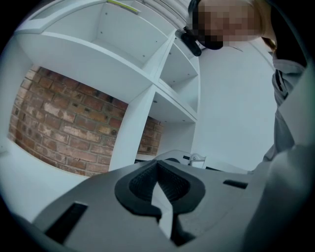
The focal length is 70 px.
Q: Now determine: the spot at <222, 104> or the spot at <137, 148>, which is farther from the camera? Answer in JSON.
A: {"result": "spot at <222, 104>"}
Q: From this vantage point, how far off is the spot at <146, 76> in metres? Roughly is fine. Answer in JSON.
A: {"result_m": 0.17}
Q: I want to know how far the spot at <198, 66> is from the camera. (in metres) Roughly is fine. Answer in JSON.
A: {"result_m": 0.43}
